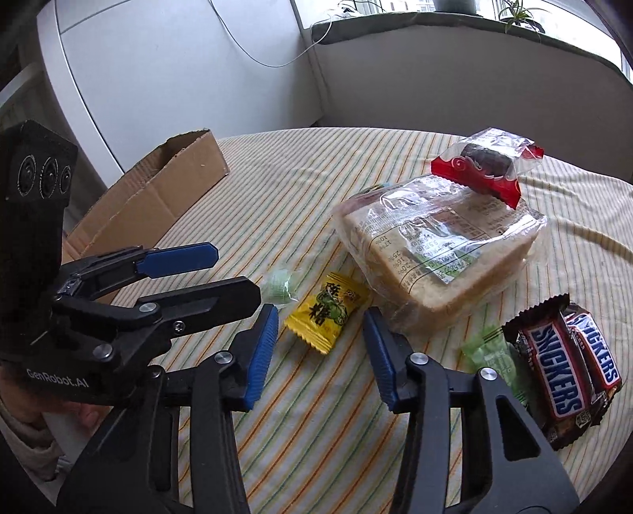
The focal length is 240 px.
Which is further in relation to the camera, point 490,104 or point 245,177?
point 490,104

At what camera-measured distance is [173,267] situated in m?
0.146

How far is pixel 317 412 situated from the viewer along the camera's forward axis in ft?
0.320

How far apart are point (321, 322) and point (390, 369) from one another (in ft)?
0.172

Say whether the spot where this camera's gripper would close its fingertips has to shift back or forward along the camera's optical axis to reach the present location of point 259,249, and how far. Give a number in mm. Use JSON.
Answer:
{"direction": "forward", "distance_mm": 53}

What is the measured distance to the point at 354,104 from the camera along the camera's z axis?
0.652m

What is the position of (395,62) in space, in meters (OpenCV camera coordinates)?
(0.207, -0.499, 0.484)

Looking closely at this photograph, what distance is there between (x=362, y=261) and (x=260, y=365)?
0.230 feet

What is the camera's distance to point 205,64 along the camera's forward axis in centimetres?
34.8

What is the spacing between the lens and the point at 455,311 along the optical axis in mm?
87

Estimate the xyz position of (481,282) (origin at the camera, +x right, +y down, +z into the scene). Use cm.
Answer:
(7.0, 1.4, 8.7)

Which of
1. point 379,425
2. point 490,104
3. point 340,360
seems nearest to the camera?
point 379,425

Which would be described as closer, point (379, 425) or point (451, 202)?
point (379, 425)

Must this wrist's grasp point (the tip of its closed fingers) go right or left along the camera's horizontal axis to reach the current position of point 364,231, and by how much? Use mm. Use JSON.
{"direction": "right", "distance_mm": 22}

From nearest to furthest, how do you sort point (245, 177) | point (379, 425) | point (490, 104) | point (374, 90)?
point (379, 425) → point (245, 177) → point (490, 104) → point (374, 90)

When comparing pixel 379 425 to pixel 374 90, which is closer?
pixel 379 425

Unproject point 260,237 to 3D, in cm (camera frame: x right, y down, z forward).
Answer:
(-4.6, -1.0, 19.1)

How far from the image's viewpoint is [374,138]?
0.256 meters

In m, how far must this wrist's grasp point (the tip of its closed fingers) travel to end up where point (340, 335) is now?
0.015

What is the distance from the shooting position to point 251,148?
0.329m

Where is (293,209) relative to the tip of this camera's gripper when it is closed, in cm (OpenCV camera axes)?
(-2.1, -7.0, 7.5)

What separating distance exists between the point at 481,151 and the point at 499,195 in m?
0.025

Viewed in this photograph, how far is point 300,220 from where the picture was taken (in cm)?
19.3

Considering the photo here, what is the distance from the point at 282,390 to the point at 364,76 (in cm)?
74.2

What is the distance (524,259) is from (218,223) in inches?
9.46

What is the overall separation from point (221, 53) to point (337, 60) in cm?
35.1

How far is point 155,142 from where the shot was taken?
33.1 centimetres
